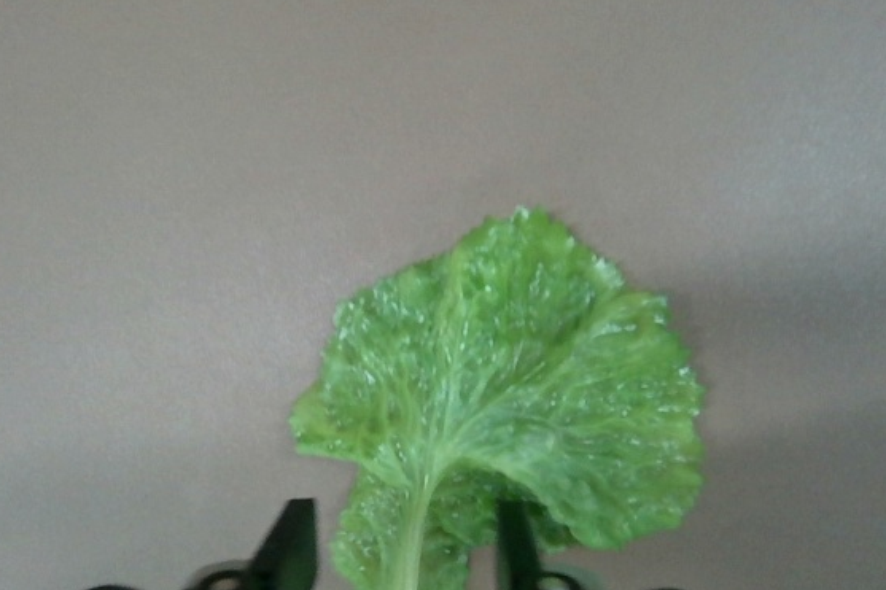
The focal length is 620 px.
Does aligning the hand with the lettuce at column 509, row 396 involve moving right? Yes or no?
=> yes
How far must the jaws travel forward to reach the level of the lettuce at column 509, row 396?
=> 3 centimeters
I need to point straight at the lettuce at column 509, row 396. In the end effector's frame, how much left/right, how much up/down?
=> 3 centimeters right and 4 centimeters up
